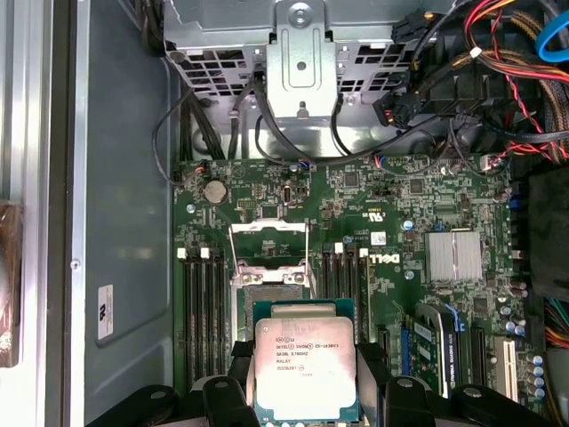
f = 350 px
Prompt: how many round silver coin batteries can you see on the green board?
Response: just one

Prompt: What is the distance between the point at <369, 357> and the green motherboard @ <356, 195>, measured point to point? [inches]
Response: 8.0

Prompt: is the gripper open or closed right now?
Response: it's closed on a processor.

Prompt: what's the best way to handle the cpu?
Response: by its edges, without touching the contacts underneath

